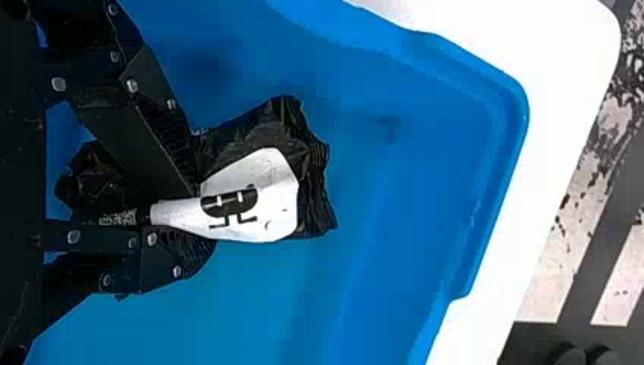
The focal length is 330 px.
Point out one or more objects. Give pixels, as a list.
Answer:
- black packet (258, 198)

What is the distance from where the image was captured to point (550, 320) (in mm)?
1604

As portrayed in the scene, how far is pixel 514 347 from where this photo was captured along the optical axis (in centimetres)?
155.9

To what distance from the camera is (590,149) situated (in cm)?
140.1

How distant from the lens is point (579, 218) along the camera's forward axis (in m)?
1.49

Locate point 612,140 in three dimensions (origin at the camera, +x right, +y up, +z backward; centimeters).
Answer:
(127.9, 17.9, -143.4)

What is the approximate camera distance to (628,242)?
1664 mm

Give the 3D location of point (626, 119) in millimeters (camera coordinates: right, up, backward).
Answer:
(1334, 272, -1430)

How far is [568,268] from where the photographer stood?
1549 mm

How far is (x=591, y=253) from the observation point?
158.2cm

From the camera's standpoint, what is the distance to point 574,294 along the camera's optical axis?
1.62 m

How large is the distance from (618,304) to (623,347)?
0.34 metres
